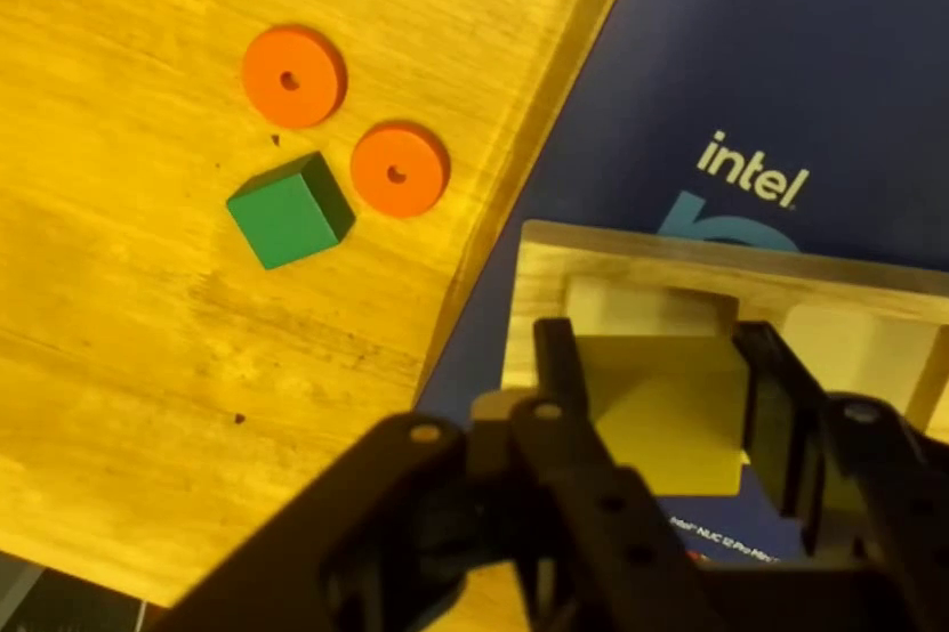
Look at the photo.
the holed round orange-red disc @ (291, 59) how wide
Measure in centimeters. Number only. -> 3.7
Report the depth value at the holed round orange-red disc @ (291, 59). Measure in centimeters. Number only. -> 30.0
